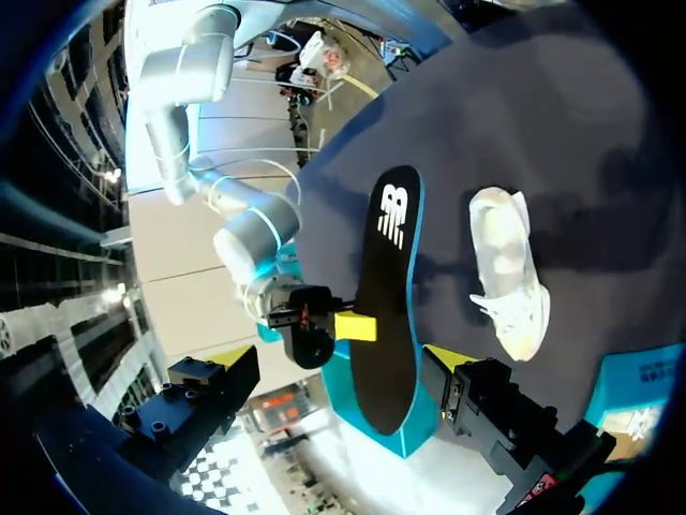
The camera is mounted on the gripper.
> how far the insole located at (386, 311) from the shoe located at (510, 274)
19 centimetres
> Is it the case that the insole located at (386, 311) lies farther from the camera than the shoe located at (510, 274)? Yes or no?
no
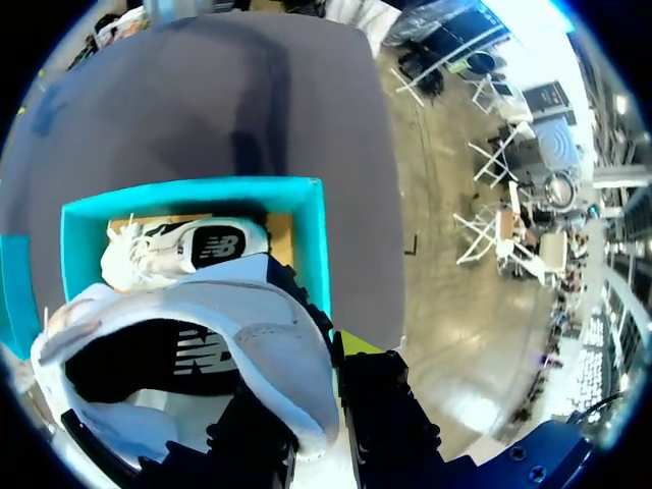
> how far the surface at (429, 343) from the surface at (413, 256)
80 centimetres
> Is it the case that the surface at (413, 256) lies farther from the camera than the surface at (290, 198)? Yes or no?
yes
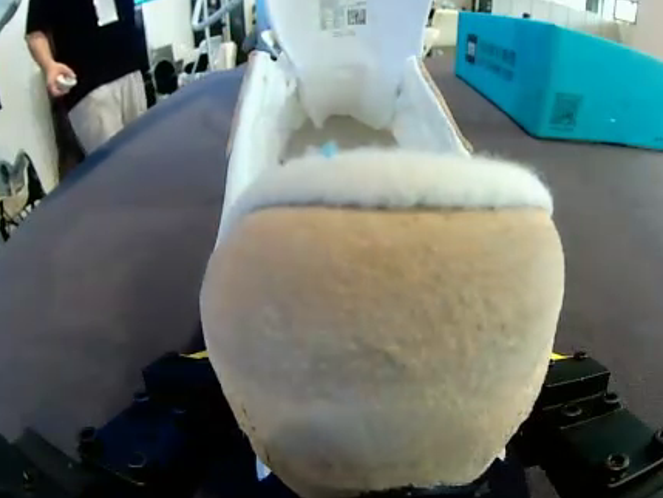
> how far the surface at (119, 288) from the surface at (220, 30)
501 centimetres
> Is it the case that the surface at (507, 135) lies farther from the camera than the surface at (220, 30)? Yes or no?
no
